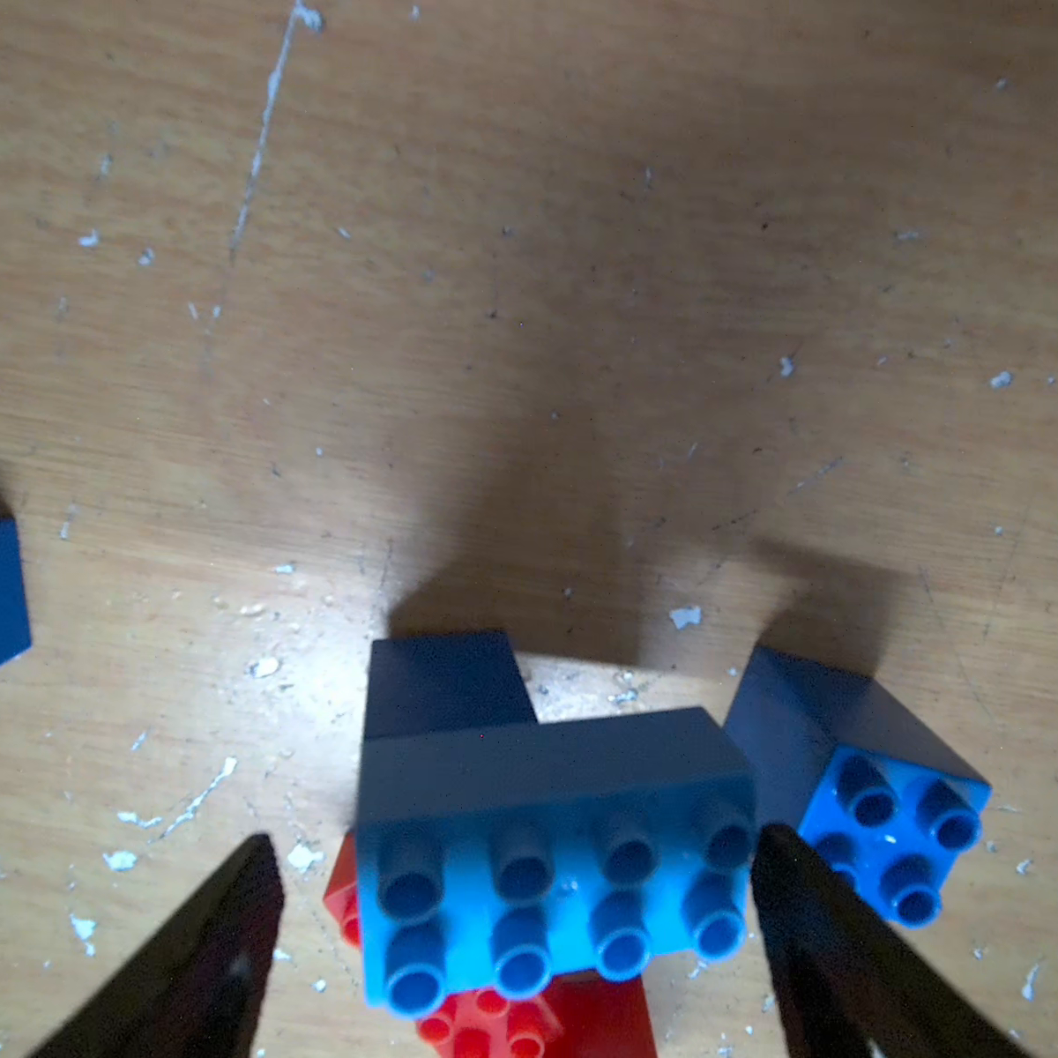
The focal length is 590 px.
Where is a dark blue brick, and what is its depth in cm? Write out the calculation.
Pixel: (438, 681)
Edges: (367, 692), (520, 673)
Apparent span = sqrt((520 - 367)^2 + (692 - 673)^2) = 154 px
True span: about 3.1 cm
Distance = focal length * true span / apparent span = 590 * 3.1 / 154 = 11.9 cm
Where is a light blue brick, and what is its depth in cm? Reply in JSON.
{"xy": [553, 880], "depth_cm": 7.5}
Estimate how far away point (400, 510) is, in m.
0.135
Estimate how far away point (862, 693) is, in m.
0.134
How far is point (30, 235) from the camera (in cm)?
12.2
